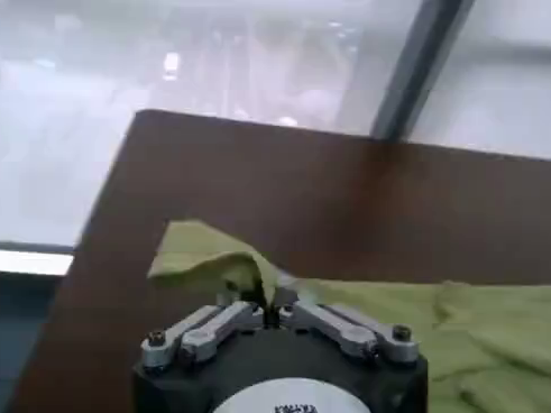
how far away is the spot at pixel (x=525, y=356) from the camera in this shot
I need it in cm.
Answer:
Approx. 35.5 cm
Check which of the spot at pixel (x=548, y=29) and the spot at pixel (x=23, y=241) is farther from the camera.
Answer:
The spot at pixel (x=23, y=241)
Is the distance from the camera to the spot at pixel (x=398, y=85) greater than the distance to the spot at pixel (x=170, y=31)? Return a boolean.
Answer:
True
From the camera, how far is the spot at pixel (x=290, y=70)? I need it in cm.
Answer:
Approx. 76.7 cm
